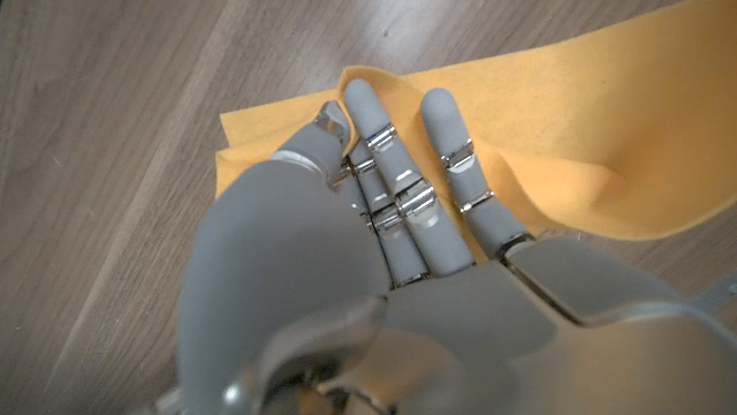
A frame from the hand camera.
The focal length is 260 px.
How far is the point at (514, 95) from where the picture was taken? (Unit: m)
0.140 m from the camera.
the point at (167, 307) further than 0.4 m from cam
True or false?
false
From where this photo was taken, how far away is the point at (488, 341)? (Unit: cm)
5.1 cm.
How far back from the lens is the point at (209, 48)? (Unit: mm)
It's about 150 mm away.
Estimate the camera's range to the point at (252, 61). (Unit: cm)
Depth: 15.0 cm.
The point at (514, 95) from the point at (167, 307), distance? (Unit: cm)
Close to 27.9 cm.
